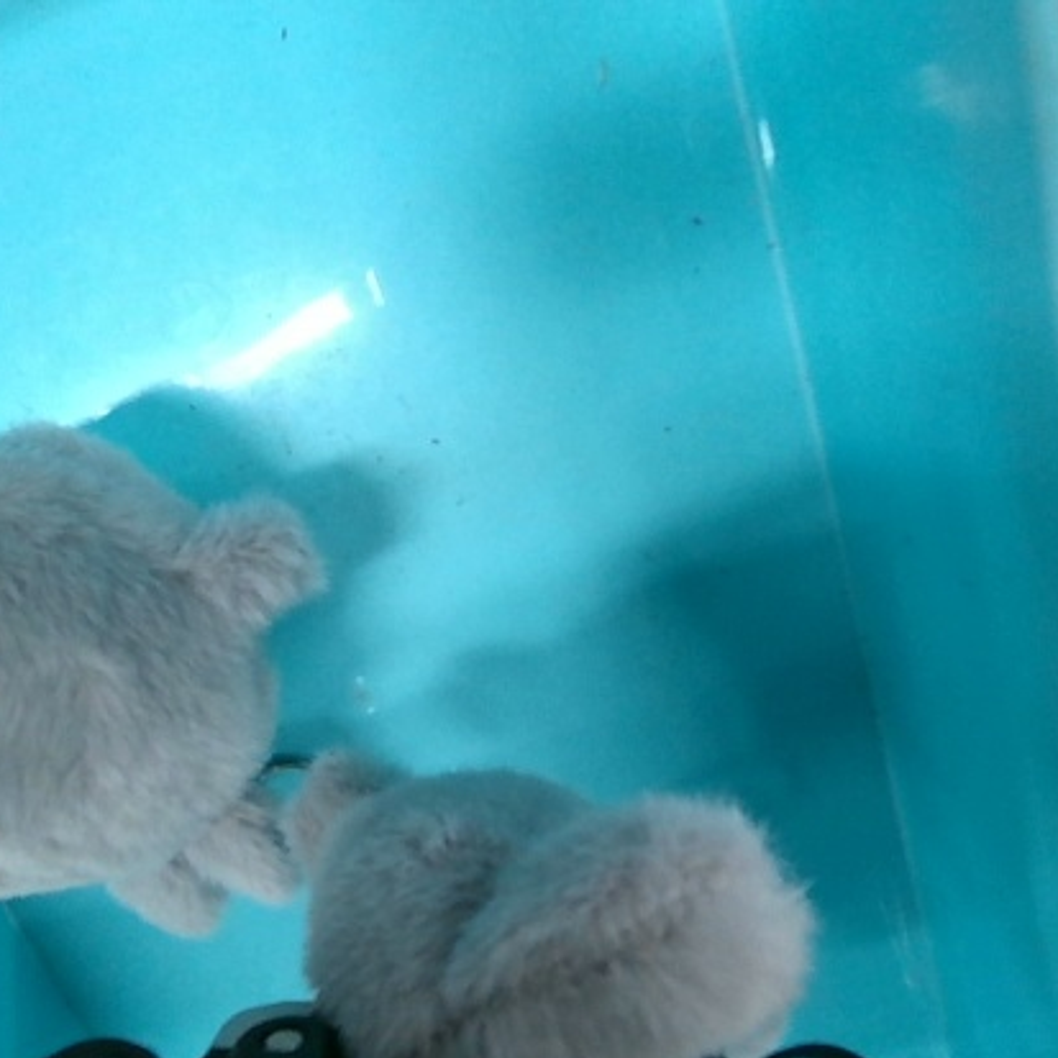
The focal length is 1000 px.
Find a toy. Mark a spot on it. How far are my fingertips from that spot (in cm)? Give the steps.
Where the fingertips would meet: pixel (483, 1001), depth ~ 16.4 cm
Toy: pixel (541, 946), depth ~ 11.3 cm
Forward = object depth - fingertip depth = 11.3 - 16.4 = -5.1 cm
Right of the fingertips ~ 1.0 cm
Down from the fingertips ~ -2.6 cm
Straight-line distance = sqrt(forward**2 + right**2 + down**2) = sqrt((-5.1)**2 + 1.0**2 + (-2.6)**2) = 5.8 cm
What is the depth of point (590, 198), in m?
0.188
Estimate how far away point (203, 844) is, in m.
0.190
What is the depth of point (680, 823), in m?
0.121
